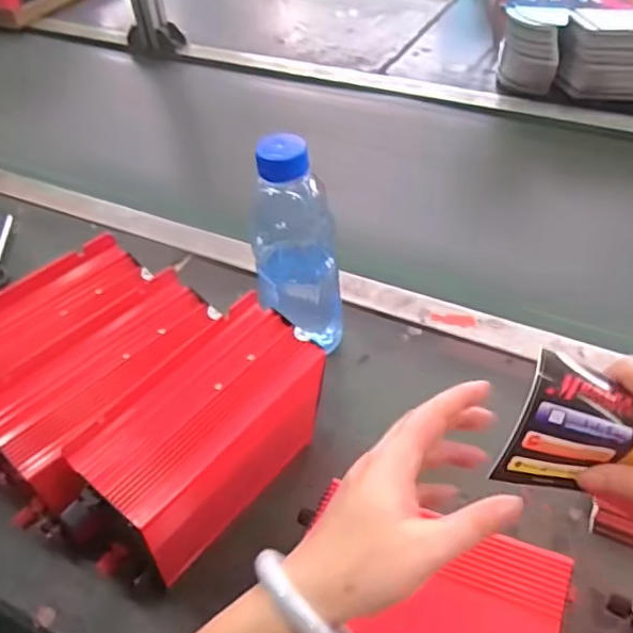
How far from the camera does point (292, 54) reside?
1.089m

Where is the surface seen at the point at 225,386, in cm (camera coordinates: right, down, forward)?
(-6.0, 4.7, 42.3)

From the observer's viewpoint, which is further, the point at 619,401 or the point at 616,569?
the point at 616,569

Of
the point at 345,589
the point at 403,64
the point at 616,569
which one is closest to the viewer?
the point at 345,589

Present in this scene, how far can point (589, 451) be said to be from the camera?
0.331 meters

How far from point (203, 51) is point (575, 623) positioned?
1013 millimetres

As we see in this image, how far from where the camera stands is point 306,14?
1.197 metres

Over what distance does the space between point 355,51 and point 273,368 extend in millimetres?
799

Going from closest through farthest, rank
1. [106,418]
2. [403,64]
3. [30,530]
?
1. [106,418]
2. [30,530]
3. [403,64]

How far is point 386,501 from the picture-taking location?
308 mm

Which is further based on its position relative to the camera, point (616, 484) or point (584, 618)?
point (584, 618)

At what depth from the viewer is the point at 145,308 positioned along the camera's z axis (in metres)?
0.465

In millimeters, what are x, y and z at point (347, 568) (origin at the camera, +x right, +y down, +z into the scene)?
(15, 120, 292)

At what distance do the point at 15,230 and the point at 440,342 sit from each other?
527 mm

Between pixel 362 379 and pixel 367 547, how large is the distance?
304 mm

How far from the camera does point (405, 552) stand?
0.294 m

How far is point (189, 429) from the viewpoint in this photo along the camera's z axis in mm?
406

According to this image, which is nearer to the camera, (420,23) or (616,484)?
(616,484)

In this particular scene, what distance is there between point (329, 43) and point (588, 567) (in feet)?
3.090

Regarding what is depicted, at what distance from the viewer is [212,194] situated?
93.9 centimetres

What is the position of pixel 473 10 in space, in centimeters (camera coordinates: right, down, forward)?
(27.0, -51.9, 112.9)

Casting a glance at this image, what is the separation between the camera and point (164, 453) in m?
0.395

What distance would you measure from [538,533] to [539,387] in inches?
7.68
